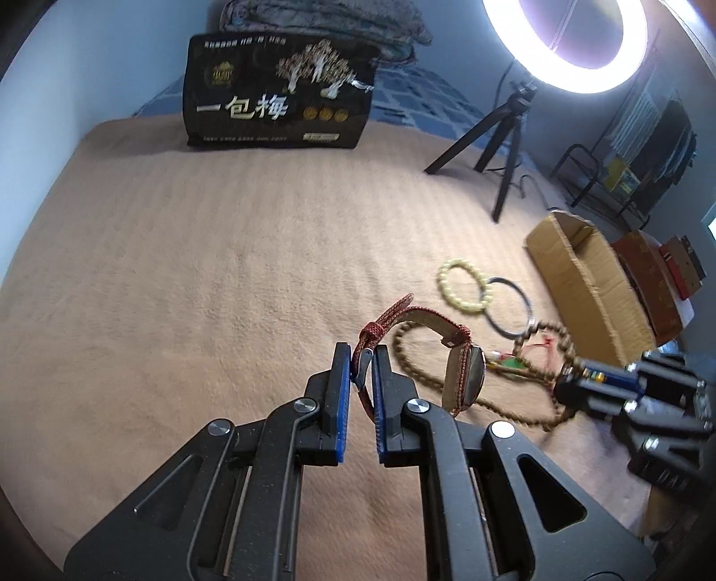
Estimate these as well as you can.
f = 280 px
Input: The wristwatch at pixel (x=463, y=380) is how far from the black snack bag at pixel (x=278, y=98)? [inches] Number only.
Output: 13.3
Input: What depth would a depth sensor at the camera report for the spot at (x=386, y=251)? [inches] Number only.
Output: 10.2
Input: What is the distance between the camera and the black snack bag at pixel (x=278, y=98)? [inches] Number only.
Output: 10.5
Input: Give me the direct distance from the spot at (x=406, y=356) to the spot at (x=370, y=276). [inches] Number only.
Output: 2.9
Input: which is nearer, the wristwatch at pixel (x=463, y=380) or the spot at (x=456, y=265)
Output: wristwatch at pixel (x=463, y=380)
